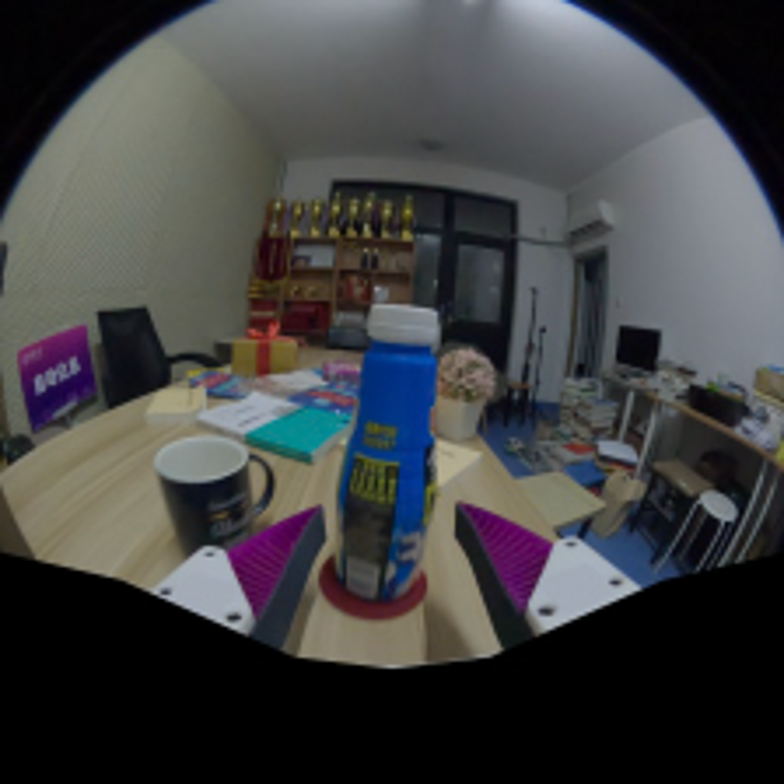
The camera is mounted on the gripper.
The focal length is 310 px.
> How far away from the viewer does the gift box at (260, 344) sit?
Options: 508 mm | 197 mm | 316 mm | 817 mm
817 mm
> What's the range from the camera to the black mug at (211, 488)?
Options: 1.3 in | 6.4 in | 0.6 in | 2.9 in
6.4 in
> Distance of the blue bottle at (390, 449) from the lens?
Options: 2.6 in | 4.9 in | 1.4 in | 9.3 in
4.9 in
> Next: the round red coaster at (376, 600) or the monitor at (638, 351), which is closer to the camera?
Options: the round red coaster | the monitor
the round red coaster
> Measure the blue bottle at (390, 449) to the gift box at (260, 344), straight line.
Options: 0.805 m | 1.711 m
0.805 m
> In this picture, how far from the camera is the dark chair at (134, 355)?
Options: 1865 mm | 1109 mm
1109 mm
